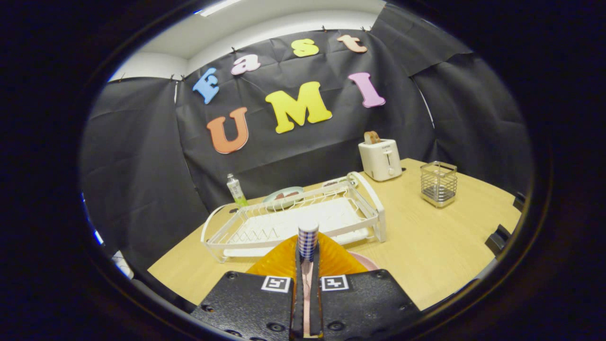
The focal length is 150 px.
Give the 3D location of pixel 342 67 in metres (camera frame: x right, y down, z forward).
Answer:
(0.236, -0.835, 0.765)

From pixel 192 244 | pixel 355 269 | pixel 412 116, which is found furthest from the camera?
pixel 412 116

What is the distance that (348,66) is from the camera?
0.757 m

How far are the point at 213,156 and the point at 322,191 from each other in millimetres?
781

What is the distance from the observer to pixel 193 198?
2.702ft

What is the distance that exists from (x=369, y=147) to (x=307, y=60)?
0.834 m

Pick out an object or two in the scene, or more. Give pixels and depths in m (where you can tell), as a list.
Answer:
- light wooden table (426,246)
- white wire dish rack (293,222)
- greenish dish (283,195)
- square wire basket (439,183)
- white toaster (380,158): 0.535 m
- small clear bottle (235,189)

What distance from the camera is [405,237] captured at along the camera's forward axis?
0.788 ft

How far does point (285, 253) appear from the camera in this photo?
10.2 cm

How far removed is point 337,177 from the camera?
2.943 feet

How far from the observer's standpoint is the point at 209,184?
0.893 m

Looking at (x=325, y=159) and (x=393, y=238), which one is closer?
(x=393, y=238)

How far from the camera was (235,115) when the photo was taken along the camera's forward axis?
2.703 ft

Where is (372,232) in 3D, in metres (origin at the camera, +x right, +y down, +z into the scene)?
(0.153, 0.155, 0.309)

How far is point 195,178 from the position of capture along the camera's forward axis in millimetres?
858

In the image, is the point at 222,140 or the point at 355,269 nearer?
the point at 355,269

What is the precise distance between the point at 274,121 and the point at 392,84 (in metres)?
0.874

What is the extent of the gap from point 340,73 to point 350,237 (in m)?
1.051
